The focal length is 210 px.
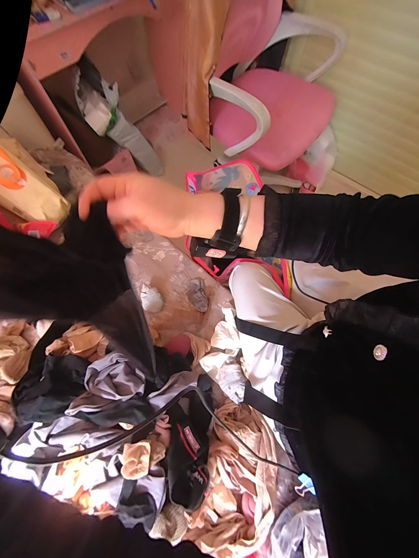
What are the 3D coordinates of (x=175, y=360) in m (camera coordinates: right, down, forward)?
(-0.080, 0.191, 0.497)

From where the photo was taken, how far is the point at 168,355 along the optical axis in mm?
500

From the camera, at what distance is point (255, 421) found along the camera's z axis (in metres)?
0.47

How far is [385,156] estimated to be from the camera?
101.5 centimetres

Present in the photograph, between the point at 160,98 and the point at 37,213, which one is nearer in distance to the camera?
the point at 37,213

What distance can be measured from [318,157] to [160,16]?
40.22 inches

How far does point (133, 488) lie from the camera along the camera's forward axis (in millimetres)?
373

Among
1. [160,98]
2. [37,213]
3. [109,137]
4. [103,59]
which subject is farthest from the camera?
[160,98]

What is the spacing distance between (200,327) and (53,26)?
3.523 ft

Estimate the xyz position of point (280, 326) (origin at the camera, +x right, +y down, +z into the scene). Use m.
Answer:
(0.157, 0.105, 0.472)

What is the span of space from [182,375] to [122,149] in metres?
1.20

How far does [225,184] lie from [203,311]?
559mm

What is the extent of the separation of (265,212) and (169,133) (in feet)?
4.79

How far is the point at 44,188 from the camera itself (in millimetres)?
649

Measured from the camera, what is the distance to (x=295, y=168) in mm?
1116

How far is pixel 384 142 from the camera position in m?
0.97

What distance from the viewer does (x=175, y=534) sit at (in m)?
0.36

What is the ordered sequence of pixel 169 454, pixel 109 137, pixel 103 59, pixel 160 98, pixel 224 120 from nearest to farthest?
pixel 169 454 < pixel 224 120 < pixel 109 137 < pixel 103 59 < pixel 160 98

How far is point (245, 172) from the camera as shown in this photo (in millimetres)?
781

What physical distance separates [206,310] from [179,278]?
0.14 m

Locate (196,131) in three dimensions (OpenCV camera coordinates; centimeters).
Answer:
(-5.8, -63.6, 91.7)

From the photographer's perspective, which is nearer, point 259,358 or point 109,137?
point 259,358
